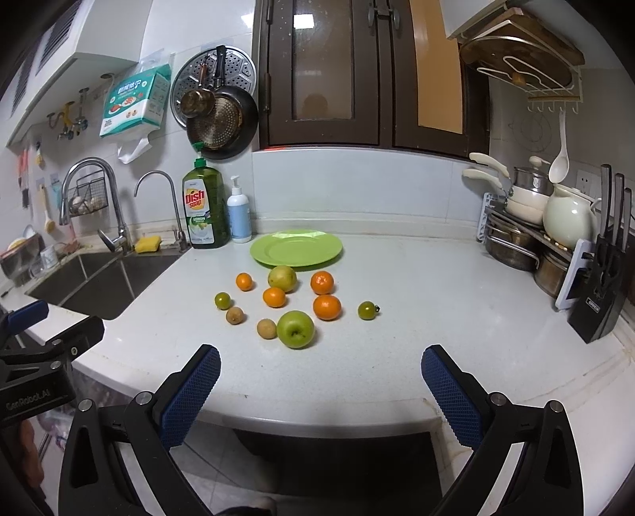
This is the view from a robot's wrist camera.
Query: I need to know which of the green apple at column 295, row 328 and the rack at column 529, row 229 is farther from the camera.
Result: The more distant is the rack.
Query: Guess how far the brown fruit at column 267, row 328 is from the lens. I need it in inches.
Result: Somewhere near 13.0 inches.
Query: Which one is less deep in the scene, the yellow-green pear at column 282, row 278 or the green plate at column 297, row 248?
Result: I'd say the yellow-green pear.
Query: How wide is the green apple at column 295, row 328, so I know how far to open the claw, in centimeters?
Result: It measures about 4.9 centimeters.
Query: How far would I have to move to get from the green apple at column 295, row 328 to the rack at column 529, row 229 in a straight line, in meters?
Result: Looks like 0.614 meters.
